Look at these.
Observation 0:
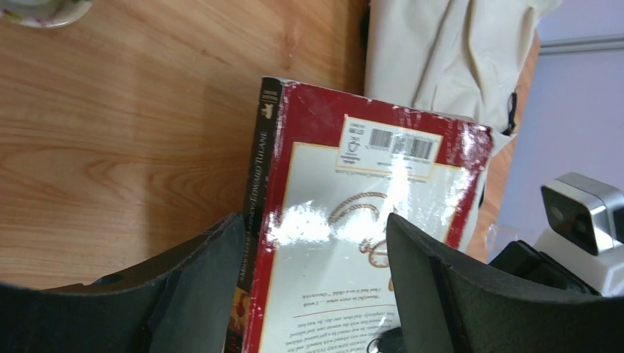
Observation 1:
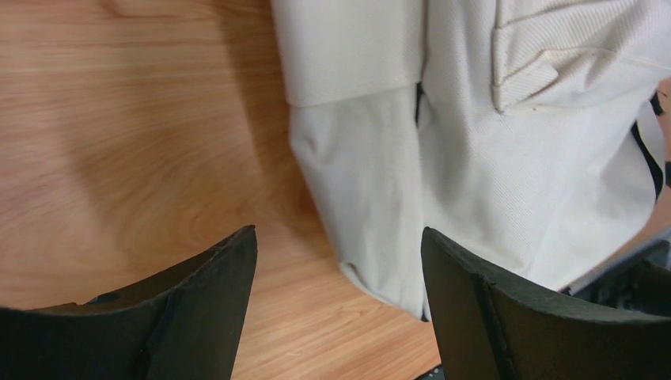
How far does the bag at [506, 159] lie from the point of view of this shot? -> It's about 15.8 cm away.
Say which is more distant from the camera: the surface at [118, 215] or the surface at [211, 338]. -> I think the surface at [118, 215].
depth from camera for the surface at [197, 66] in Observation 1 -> Approximately 14.5 cm.
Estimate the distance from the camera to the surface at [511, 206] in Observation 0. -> 83.4 cm.
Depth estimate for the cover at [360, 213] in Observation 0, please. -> The depth is 17.3 cm.
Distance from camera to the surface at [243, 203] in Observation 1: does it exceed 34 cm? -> No.
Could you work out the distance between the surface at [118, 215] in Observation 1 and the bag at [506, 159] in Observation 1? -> About 17.3 cm, straight-line.
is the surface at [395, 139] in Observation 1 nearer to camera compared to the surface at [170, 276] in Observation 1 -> No.
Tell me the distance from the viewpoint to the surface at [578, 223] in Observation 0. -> Maybe 19.8 cm.
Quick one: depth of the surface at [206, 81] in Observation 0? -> Somewhere near 19.6 cm.
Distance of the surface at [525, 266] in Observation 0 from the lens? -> Close to 21.0 cm.
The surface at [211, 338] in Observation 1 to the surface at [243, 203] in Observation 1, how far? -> ~8.1 cm
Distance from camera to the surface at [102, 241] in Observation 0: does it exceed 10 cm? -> Yes.
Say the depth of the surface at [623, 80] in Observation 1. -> That's 15.7 cm.
